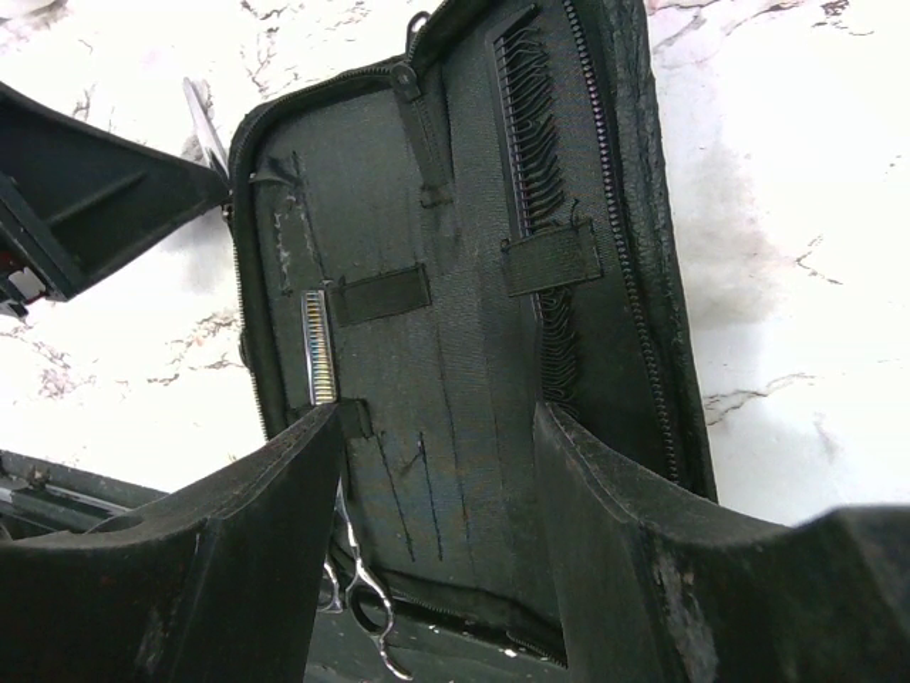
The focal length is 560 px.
Q1. How wide does the strap at x=558, y=256 measure (cm)? Reply in plain English.
A1. Measured across, the strap at x=558, y=256 comes to 1.7 centimetres.

Q2. I want to know how far the strap at x=558, y=256 is from the camera. (Unit: cm) Reply in plain English.
A2. By my estimate, the strap at x=558, y=256 is 16.8 centimetres from the camera.

